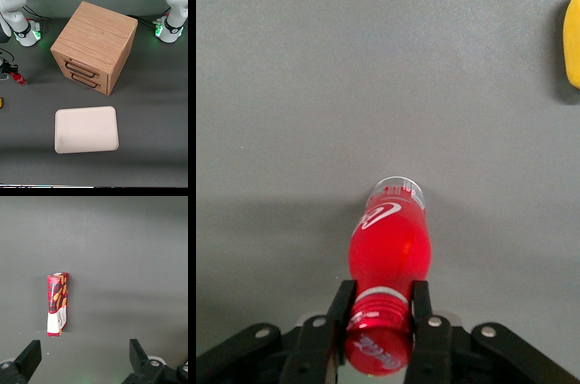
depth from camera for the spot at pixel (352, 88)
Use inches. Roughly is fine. 11
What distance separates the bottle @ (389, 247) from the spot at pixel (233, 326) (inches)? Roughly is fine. 11
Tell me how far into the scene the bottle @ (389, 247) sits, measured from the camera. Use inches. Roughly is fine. 6
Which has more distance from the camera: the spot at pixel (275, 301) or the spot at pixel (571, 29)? spot at pixel (275, 301)
